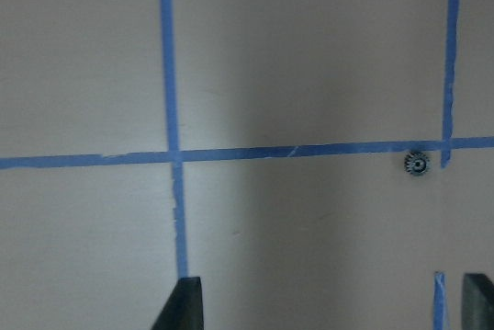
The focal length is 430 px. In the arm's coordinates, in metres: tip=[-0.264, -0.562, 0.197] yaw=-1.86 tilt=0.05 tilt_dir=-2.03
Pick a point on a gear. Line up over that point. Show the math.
Gear: at (417, 164)
Where the gripper would land: (299, 164)
Error right in the image ≈ 0.107 m
Error up in the image ≈ -0.003 m
Image right, in the arm's axes = (cos(yaw), sin(yaw)) = (cos(-1.86), sin(-1.86)) = (-0.285, -0.958)
Image up, in the arm's axes = (-sin(yaw), cos(yaw)) = (0.958, -0.285)
Move = error right × image right + error up × image up = 0.107 × (-0.285, -0.958) + (-0.003) × (0.958, -0.285) = (-0.033, -0.102) m
Goal = tip + move = (-0.264, -0.562) + (-0.033, -0.102) = (-0.297, -0.664) m
Length of the move = √((-0.033)² + (-0.102)²) = 0.107 m
Lined up already (within 0.02 m)? 0.107 ≥ 0.02, so no
